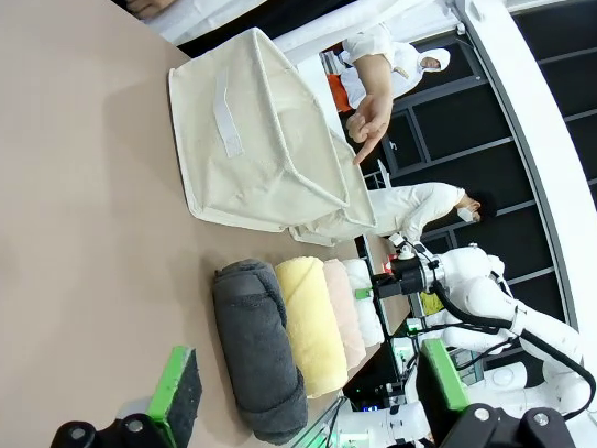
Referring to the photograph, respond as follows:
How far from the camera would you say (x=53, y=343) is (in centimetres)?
23.7

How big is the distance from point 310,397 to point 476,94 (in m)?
4.522

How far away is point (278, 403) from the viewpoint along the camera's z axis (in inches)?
15.59

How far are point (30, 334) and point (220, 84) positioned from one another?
363 millimetres

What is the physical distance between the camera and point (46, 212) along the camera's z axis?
0.267 m

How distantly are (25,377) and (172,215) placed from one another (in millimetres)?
251

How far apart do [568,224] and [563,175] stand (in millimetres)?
514

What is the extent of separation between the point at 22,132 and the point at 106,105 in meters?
0.122

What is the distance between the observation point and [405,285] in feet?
2.897

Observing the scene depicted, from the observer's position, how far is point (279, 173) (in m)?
0.434

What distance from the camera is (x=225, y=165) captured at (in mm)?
452

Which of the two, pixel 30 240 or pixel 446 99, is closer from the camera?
pixel 30 240

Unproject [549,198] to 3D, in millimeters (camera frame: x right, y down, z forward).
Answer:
(2620, -291, 3612)

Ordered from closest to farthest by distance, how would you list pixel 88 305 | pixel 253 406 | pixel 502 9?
pixel 88 305 < pixel 253 406 < pixel 502 9

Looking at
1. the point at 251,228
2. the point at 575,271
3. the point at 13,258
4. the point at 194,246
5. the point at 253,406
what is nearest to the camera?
the point at 13,258

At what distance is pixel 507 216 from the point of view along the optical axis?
13.316ft

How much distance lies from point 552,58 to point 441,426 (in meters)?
4.847

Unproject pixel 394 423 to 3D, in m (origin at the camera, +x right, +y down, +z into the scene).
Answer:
(0.259, 0.536, 0.966)

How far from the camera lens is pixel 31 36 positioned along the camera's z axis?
0.281 metres

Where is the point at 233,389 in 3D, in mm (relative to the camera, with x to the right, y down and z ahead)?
(-73, 185, 419)

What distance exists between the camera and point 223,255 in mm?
502

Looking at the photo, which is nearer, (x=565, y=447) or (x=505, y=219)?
(x=565, y=447)

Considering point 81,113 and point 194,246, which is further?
point 194,246
